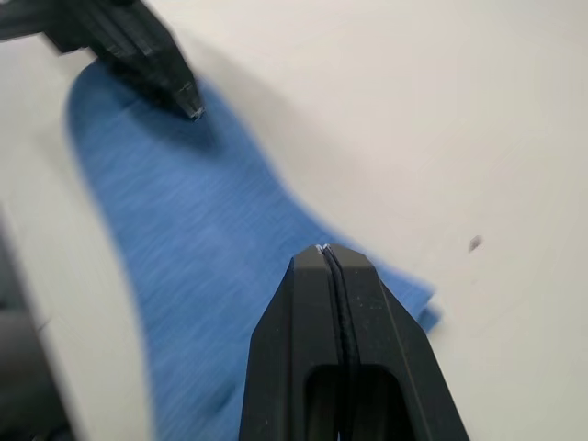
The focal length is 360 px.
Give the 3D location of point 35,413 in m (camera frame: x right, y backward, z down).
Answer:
(-0.085, -0.116, 0.064)

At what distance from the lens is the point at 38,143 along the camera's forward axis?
18.7cm

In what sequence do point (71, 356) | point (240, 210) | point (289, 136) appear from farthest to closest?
point (289, 136)
point (240, 210)
point (71, 356)

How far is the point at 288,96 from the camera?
0.212 m

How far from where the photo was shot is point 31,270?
145mm

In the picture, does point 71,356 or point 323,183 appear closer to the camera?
point 71,356

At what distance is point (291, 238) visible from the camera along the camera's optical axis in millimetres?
150

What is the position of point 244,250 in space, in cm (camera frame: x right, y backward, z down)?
(-2.0, -14.5, 1.3)

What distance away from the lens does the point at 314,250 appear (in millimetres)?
90

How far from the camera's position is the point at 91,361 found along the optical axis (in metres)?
0.124

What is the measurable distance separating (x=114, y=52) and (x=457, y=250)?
0.168m

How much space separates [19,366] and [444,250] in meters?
0.167

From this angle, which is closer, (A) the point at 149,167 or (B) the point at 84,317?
(B) the point at 84,317

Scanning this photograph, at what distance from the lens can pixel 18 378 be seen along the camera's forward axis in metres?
0.122

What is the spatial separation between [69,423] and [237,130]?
0.461ft

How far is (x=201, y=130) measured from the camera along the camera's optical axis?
18.5 cm

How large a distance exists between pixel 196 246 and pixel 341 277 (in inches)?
3.46

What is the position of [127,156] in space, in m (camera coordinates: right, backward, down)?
(-0.083, -0.176, -0.030)

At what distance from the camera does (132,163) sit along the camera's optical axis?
174mm

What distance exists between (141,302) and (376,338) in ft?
0.342

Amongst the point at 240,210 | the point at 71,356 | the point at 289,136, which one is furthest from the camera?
the point at 289,136

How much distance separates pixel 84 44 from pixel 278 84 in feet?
0.338

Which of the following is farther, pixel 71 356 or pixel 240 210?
pixel 240 210
